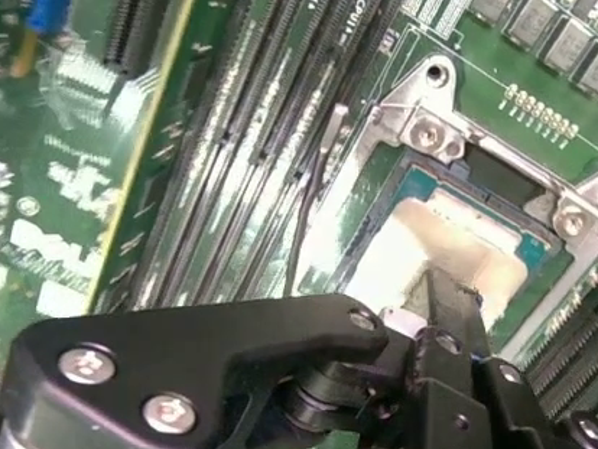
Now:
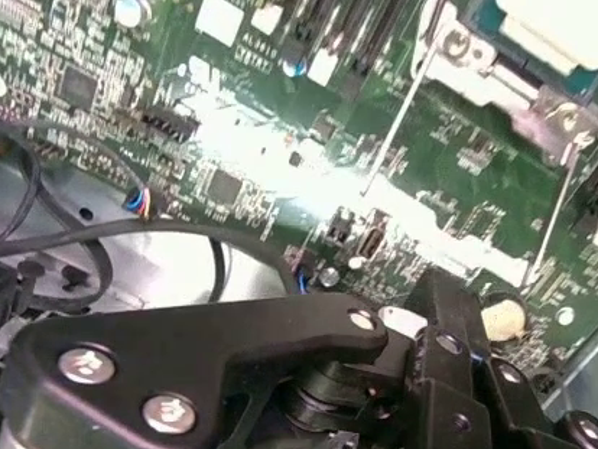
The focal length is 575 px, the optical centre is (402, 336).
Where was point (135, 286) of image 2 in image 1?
out of view
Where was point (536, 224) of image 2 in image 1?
out of view
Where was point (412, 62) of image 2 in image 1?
hidden
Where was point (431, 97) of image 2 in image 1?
hidden
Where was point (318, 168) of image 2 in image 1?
hidden
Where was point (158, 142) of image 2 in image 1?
hidden
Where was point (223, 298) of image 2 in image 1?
out of view
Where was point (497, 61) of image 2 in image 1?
hidden
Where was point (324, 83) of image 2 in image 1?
hidden
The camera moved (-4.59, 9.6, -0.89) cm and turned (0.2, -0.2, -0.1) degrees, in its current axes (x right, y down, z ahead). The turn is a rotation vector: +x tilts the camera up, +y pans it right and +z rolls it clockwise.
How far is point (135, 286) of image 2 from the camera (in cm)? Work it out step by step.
In image 1: out of view, so can't triangulate
Estimated depth: about 25.8 cm
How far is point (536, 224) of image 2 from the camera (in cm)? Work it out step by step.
In image 1: out of view, so can't triangulate
Estimated depth: about 22.5 cm
